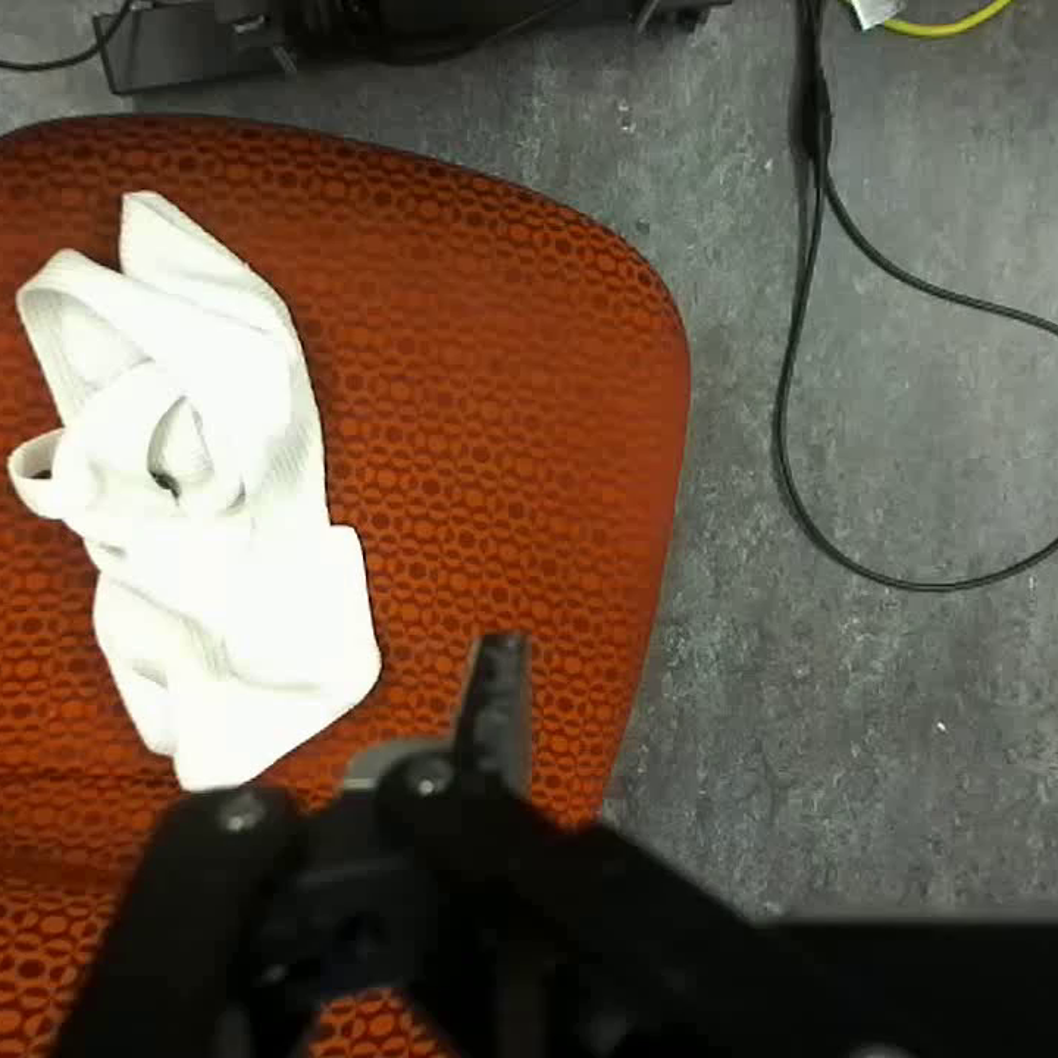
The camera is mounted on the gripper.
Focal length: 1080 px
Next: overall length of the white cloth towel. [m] 0.324 metres
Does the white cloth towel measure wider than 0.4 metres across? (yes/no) No
